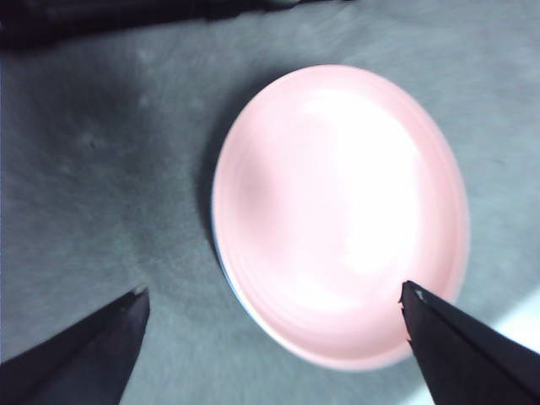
Question: Could you tell me how far to the left or right the pink plate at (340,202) is from the fingers? Answer in a sentence.
Answer: To line the gripper up with the pink plate, it needs to move 4.7 cm right.

Question: Report the distance the pink plate lies ahead of the fingertips along the gripper's heading. Answer in a sentence.
Answer: The gripper's remaining advance to be level with the pink plate is 16.4 cm.

